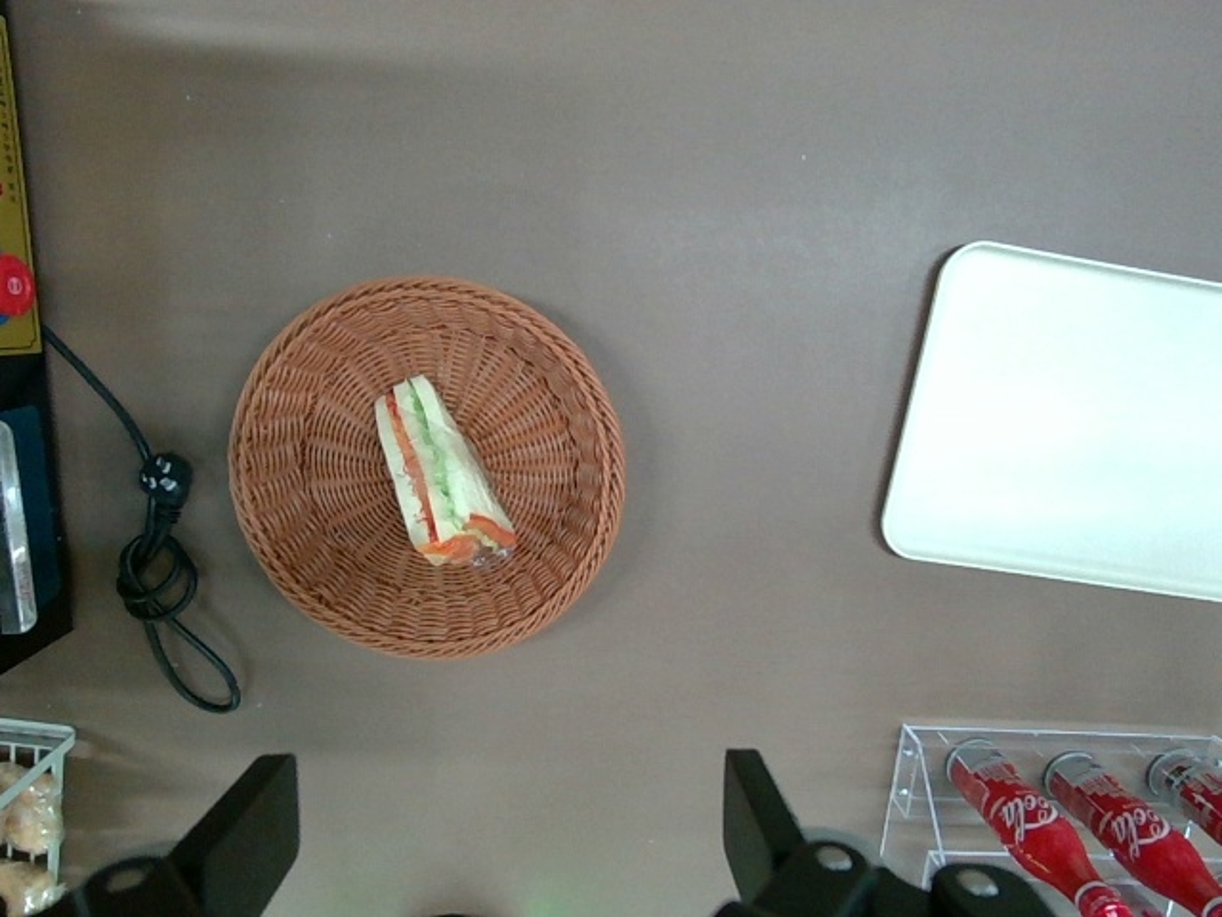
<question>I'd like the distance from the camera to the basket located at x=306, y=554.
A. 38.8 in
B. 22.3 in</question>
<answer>B</answer>
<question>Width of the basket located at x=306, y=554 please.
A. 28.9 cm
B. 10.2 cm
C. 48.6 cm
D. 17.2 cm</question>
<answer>A</answer>
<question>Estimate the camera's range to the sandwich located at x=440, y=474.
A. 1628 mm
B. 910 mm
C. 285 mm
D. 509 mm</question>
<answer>D</answer>
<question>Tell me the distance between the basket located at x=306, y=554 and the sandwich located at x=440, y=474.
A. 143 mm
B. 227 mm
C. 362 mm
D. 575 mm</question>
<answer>A</answer>
